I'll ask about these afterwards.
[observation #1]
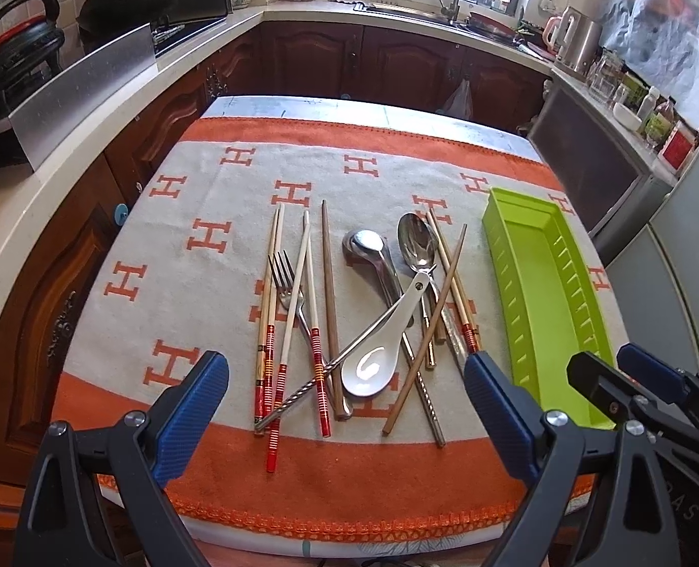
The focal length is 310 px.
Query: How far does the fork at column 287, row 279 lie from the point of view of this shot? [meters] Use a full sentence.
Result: Seen from the camera, the fork at column 287, row 279 lies at a depth of 0.298 meters.
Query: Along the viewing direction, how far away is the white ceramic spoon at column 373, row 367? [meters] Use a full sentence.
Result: Measured from the camera, the white ceramic spoon at column 373, row 367 is 0.254 meters away.
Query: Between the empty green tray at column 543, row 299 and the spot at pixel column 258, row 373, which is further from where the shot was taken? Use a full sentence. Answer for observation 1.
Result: Between the spot at pixel column 258, row 373 and the empty green tray at column 543, row 299, the greater distance from the camera belongs to the empty green tray at column 543, row 299.
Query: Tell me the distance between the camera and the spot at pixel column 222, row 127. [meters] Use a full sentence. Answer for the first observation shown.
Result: The camera is separated from the spot at pixel column 222, row 127 by 0.431 meters.
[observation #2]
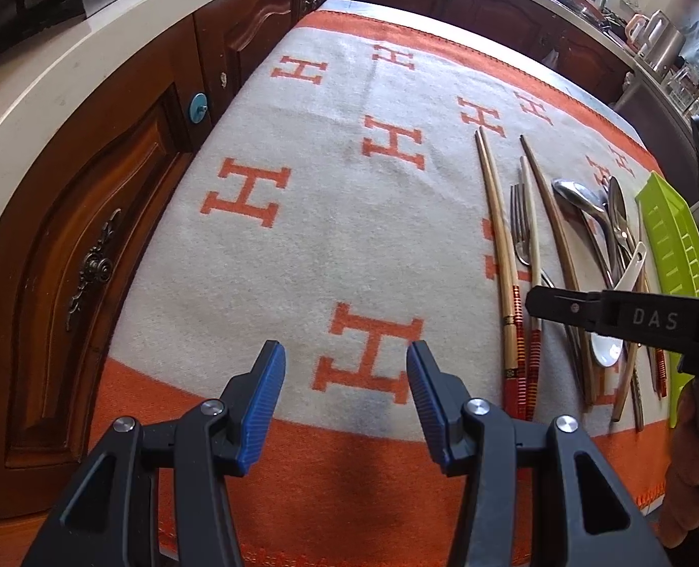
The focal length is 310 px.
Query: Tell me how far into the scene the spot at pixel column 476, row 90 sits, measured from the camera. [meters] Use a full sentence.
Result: Looking through the camera, the spot at pixel column 476, row 90 is about 0.262 meters away.
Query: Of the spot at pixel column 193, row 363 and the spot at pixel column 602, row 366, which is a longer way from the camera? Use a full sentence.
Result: For the spot at pixel column 193, row 363 versus the spot at pixel column 602, row 366, the deeper object is the spot at pixel column 602, row 366.
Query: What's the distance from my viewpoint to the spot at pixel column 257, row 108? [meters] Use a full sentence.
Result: The distance between the lens and the spot at pixel column 257, row 108 is 0.203 meters.
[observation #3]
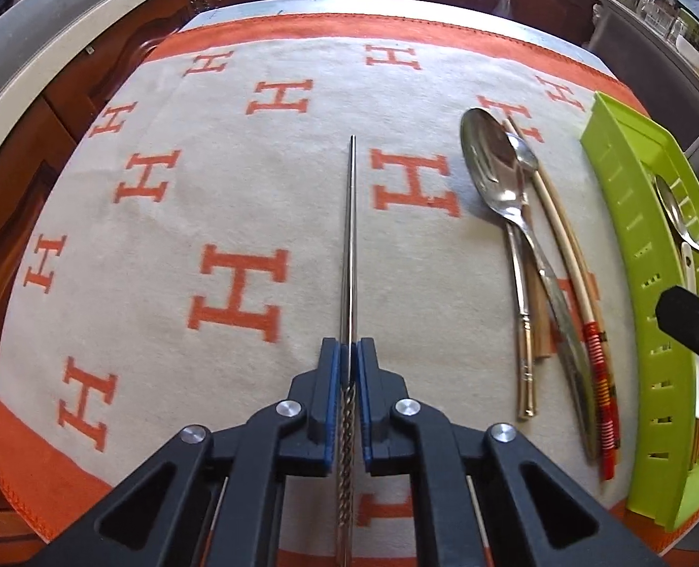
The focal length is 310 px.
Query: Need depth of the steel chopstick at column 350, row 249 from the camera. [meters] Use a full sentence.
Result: Measured from the camera, the steel chopstick at column 350, row 249 is 0.149 meters away.
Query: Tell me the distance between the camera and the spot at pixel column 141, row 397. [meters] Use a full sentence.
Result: In camera coordinates, the spot at pixel column 141, row 397 has a depth of 0.121 meters.
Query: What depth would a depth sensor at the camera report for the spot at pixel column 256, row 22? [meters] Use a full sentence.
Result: The camera's distance to the spot at pixel column 256, row 22 comes out to 0.256 meters.
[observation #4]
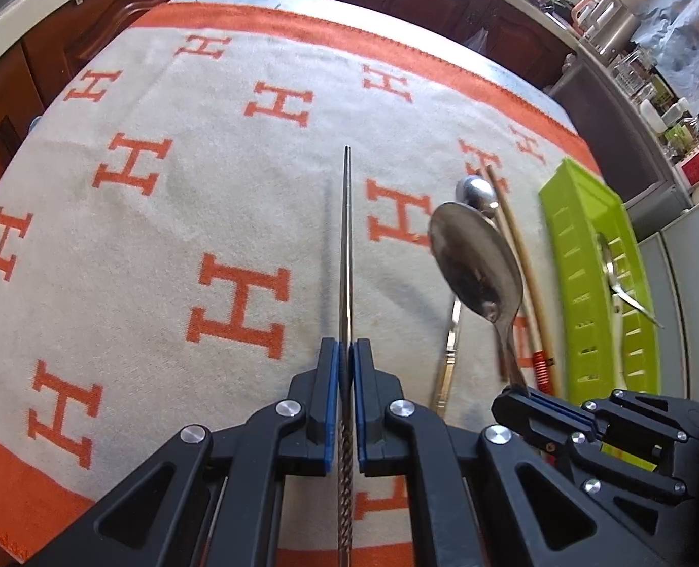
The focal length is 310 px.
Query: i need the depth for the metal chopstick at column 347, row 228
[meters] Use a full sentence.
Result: Looking through the camera, the metal chopstick at column 347, row 228 is about 0.166 meters away.
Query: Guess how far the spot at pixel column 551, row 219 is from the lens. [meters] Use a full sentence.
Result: The range from the camera to the spot at pixel column 551, row 219 is 0.234 meters.
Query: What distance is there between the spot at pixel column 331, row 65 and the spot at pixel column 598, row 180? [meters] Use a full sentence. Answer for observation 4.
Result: The estimated distance from the spot at pixel column 598, row 180 to the spot at pixel column 331, row 65 is 0.286 meters.
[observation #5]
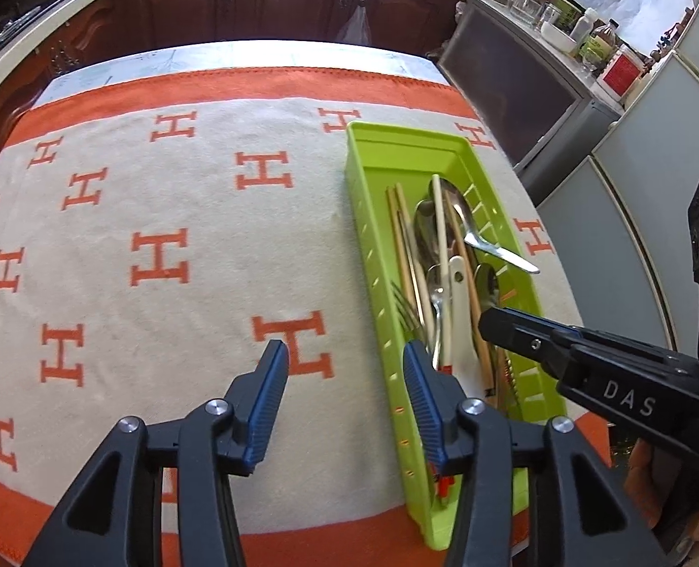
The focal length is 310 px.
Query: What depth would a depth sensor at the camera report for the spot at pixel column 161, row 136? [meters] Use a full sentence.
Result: The z-distance from the camera to the spot at pixel column 161, row 136 is 0.236 meters.
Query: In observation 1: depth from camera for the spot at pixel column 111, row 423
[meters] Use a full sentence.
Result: The spot at pixel column 111, row 423 sits 0.196 meters from the camera.
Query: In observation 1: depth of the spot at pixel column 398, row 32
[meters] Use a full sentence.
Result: The spot at pixel column 398, row 32 appears at a camera distance of 0.779 meters.
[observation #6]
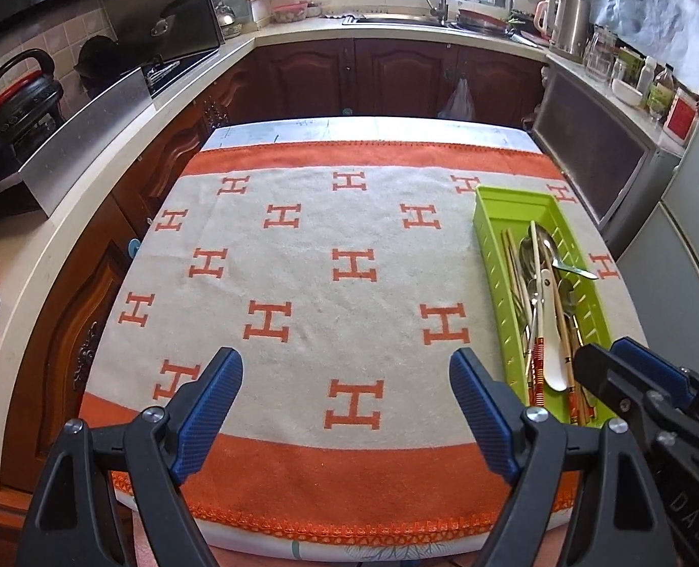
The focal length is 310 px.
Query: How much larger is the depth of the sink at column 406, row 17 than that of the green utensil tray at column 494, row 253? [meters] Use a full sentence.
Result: The sink at column 406, row 17 sits deeper in the scene than the green utensil tray at column 494, row 253, by 0.724 meters.
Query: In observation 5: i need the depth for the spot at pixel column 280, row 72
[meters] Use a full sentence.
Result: Measured from the camera, the spot at pixel column 280, row 72 is 0.309 meters away.
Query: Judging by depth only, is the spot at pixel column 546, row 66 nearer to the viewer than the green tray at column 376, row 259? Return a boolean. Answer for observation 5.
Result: False
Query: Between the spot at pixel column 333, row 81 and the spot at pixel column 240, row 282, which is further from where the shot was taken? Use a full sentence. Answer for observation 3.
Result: For the spot at pixel column 240, row 282 versus the spot at pixel column 333, row 81, the deeper object is the spot at pixel column 333, row 81.
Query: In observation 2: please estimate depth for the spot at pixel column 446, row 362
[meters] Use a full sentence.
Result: The spot at pixel column 446, row 362 lies at roughly 0.153 meters from the camera.
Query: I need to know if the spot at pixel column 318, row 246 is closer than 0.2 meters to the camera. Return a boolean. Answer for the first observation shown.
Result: False
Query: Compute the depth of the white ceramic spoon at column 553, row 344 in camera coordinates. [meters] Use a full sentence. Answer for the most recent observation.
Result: Seen from the camera, the white ceramic spoon at column 553, row 344 lies at a depth of 0.260 meters.
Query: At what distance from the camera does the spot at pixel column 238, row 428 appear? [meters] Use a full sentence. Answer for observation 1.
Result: Judging by eye, the spot at pixel column 238, row 428 is 0.219 meters from the camera.
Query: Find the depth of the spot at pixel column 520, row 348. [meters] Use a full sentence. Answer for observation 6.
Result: Seen from the camera, the spot at pixel column 520, row 348 lies at a depth of 0.229 meters.
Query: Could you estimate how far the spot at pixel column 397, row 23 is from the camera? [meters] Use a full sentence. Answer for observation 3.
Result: Measured from the camera, the spot at pixel column 397, row 23 is 0.249 meters away.
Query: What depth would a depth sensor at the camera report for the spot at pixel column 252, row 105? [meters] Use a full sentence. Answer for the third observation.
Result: The camera is separated from the spot at pixel column 252, row 105 by 0.191 meters.
